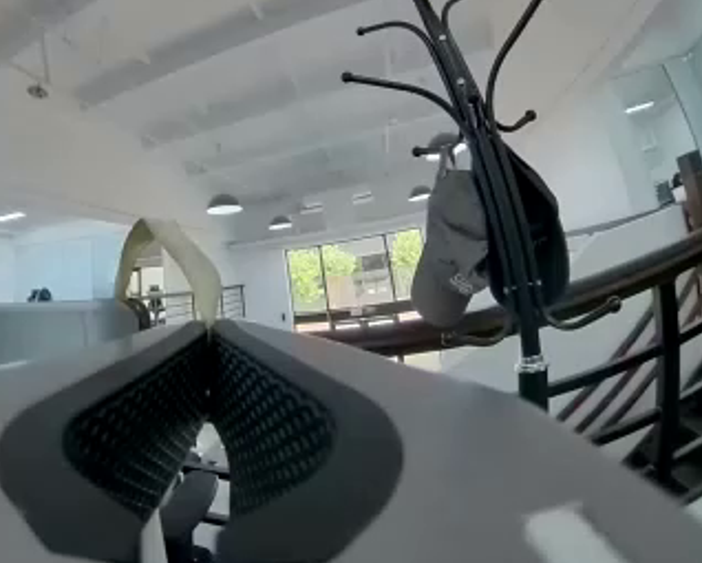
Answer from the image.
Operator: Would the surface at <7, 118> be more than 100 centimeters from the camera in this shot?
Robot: Yes
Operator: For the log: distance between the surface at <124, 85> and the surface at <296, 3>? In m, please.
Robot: 2.114 meters
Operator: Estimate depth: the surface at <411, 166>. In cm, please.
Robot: 601.8 centimeters
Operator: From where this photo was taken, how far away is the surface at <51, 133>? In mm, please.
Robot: 2489 millimeters
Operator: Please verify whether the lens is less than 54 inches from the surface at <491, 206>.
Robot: Yes
